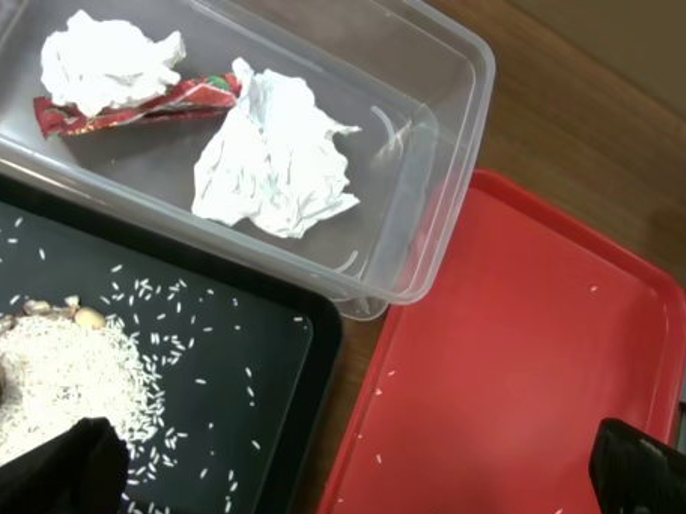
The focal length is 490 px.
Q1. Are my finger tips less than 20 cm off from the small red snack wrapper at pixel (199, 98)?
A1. no

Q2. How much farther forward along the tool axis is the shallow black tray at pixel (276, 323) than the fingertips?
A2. 22.5 cm

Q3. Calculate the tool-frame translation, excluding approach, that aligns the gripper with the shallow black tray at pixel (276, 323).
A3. 5.9 cm left, 11.4 cm down

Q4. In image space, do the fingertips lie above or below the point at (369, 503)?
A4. above

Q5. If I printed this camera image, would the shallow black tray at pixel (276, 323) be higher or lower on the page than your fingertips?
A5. higher

